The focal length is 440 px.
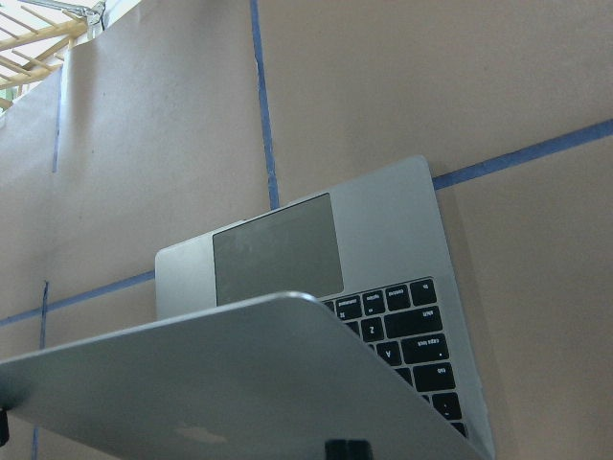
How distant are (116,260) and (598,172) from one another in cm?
48.8

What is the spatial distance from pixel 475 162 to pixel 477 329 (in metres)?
0.12

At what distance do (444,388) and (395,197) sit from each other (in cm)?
13.8

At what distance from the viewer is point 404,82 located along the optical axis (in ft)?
1.19

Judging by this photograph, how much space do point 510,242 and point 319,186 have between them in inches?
6.41

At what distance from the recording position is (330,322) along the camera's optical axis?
95 mm

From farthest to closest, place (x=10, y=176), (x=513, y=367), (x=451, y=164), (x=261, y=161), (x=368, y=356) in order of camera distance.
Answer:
1. (x=10, y=176)
2. (x=261, y=161)
3. (x=451, y=164)
4. (x=513, y=367)
5. (x=368, y=356)

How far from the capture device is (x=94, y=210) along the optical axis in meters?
0.58

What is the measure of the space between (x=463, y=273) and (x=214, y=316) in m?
0.24

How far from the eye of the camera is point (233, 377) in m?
0.12

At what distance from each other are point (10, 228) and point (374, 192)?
0.64 m

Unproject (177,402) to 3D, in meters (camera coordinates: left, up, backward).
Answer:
(0.042, -0.056, -0.142)

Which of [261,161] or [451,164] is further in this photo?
[261,161]

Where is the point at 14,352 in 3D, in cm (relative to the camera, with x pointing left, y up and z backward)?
(41.0, -17.3, -61.8)

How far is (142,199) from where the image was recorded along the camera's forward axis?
0.53m

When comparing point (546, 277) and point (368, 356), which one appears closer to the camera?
point (368, 356)

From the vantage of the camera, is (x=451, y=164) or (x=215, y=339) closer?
(x=215, y=339)

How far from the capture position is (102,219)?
1.847 ft

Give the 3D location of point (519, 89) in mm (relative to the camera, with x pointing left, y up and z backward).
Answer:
(-149, 97, -310)

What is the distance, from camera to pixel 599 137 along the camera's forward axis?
27.7cm

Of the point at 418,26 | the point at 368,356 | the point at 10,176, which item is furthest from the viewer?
the point at 10,176

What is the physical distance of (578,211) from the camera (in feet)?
0.90

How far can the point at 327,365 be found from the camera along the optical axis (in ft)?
0.35
